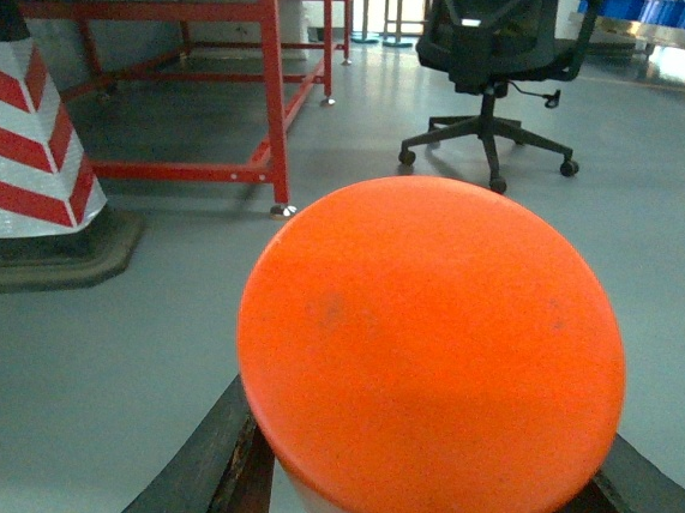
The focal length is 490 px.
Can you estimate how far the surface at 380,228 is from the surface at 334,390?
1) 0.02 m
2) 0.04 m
1
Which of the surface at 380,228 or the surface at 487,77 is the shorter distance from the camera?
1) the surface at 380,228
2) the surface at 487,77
1
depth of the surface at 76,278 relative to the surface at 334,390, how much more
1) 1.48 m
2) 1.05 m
2
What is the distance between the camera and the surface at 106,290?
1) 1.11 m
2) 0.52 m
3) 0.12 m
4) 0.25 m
1
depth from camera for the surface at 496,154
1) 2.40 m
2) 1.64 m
2
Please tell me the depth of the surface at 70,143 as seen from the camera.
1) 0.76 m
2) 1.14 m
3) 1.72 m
2
